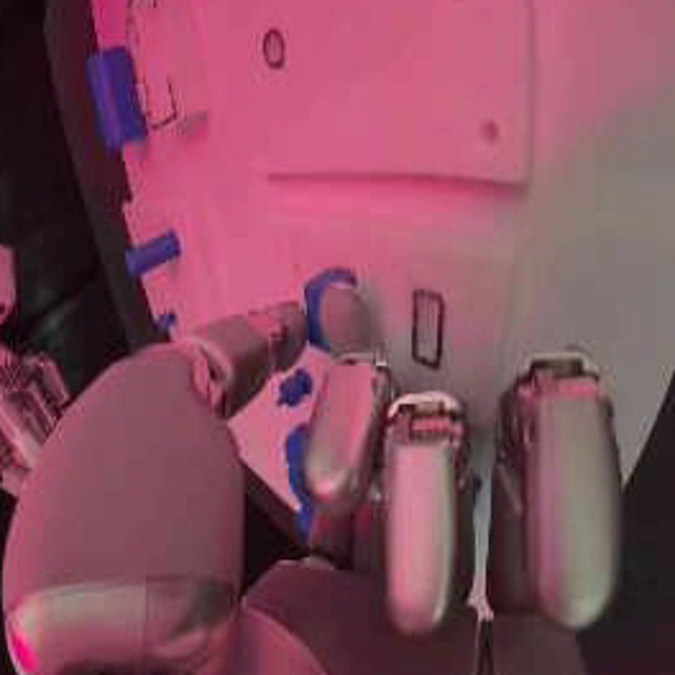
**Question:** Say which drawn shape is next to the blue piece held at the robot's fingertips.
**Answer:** a narrow rectangle outline

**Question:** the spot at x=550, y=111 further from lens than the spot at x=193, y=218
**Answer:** no

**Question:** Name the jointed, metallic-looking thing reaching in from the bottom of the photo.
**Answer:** a robot hand

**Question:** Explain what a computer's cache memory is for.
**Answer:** Cache memory keeps frequently used data close to the processor so it can be reached faster.

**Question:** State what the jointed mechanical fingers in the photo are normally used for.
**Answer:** gripping and handling objects

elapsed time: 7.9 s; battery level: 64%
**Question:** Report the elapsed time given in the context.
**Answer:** The elapsed time is 7.9 s.

